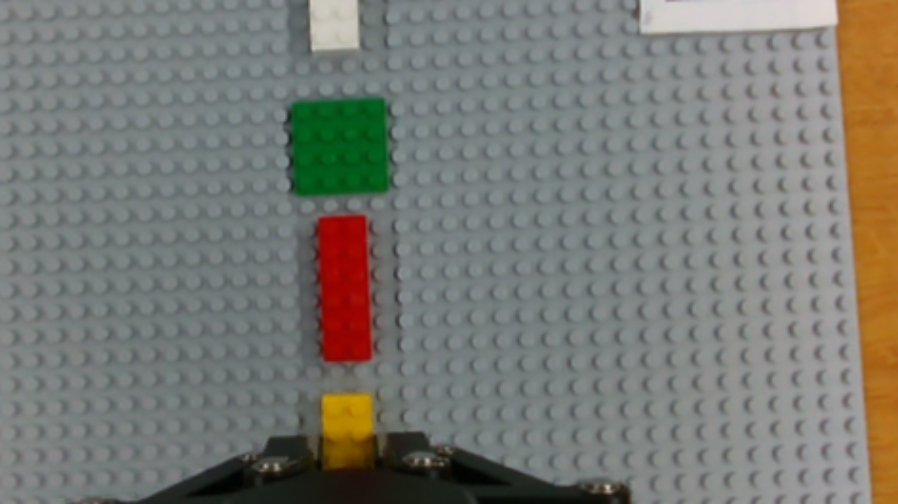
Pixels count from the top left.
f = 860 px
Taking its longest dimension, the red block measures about 4.6 centimetres.
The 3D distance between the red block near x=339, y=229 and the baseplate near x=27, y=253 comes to 10.7 centimetres.
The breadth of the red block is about 1.5 centimetres.
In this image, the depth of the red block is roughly 28.1 centimetres.
